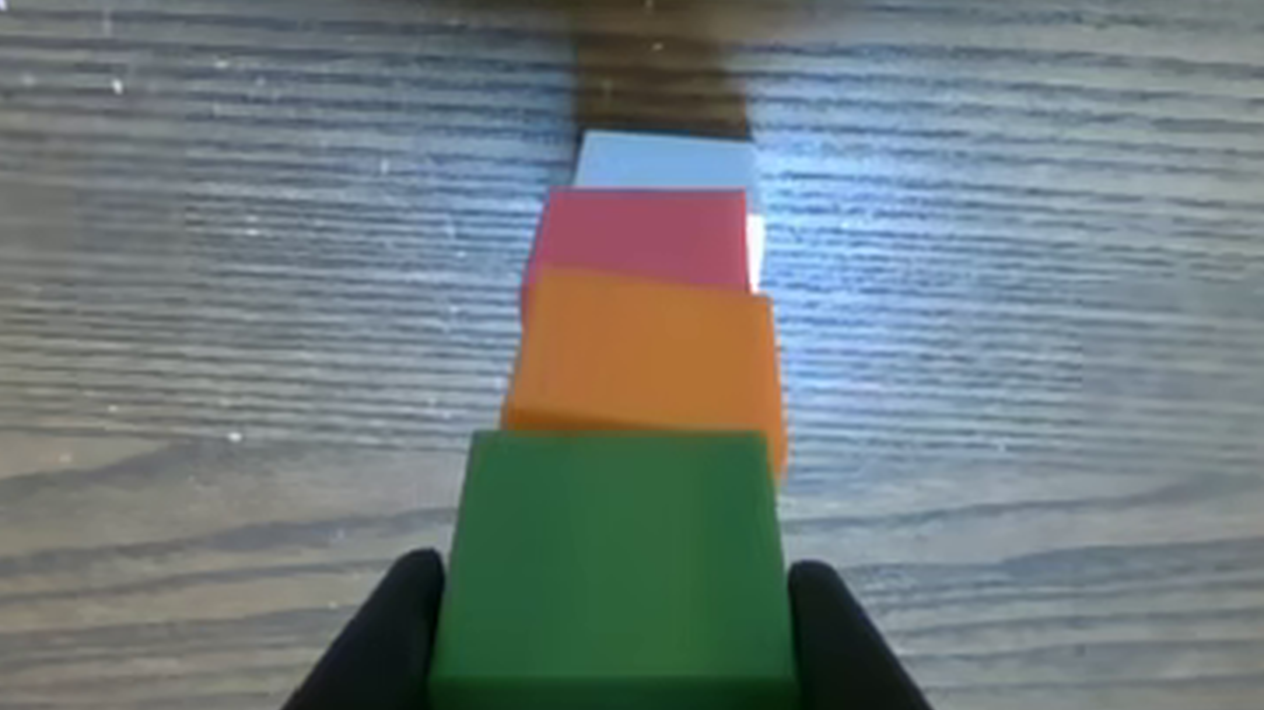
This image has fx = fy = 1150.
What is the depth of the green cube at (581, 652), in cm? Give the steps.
Physical size ≈ 2.4 cm
Endpoints: (435, 652), (789, 652)
Size in the image = 789 − 435 = 354 px
Distance = focal length × physical size / size in the image = 1150 × 2.4 / 354 = 7.8 cm
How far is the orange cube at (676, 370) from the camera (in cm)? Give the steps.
Physical size ≈ 2.6 cm
Endpoints: (524, 341), (778, 390)
Size in the image = √((778 − 524)² + (390 − 341)²) = 259 px
Distance = focal length × physical size / size in the image = 1150 × 2.6 / 259 = 11.5 cm
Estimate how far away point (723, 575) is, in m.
0.09
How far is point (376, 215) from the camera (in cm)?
18.3
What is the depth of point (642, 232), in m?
0.14
